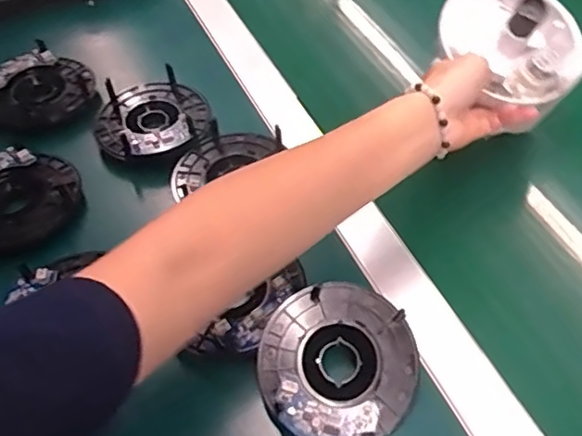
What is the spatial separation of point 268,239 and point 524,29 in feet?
0.889

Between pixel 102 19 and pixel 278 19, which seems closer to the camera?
pixel 102 19

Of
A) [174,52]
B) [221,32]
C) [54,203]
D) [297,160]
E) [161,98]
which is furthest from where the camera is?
[221,32]

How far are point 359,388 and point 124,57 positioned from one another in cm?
48.1

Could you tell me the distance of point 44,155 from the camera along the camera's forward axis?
534 mm

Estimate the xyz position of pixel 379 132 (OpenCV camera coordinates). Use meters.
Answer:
(0.058, -0.057, 0.393)

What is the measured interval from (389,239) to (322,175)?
9.65 inches

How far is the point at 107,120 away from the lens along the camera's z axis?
55.3 cm

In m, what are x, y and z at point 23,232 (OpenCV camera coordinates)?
(-0.211, 0.011, 0.485)

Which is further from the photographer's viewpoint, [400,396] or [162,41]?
[162,41]

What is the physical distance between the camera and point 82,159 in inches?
21.29

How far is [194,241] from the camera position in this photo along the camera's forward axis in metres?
0.329

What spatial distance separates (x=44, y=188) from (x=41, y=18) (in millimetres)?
279

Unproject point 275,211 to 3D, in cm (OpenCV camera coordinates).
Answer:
(-0.9, -0.4, 36.1)

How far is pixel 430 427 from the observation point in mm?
383

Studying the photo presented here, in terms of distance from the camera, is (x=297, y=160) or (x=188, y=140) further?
(x=188, y=140)

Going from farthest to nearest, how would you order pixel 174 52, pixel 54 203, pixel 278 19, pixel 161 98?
1. pixel 278 19
2. pixel 174 52
3. pixel 161 98
4. pixel 54 203

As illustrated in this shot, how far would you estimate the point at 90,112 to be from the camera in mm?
560

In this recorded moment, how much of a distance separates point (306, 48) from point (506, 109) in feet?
4.208

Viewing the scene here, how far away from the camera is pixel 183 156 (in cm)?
52.0

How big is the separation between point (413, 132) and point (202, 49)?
1.231 feet

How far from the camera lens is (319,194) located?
14.80 inches

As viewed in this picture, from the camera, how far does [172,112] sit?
553 mm
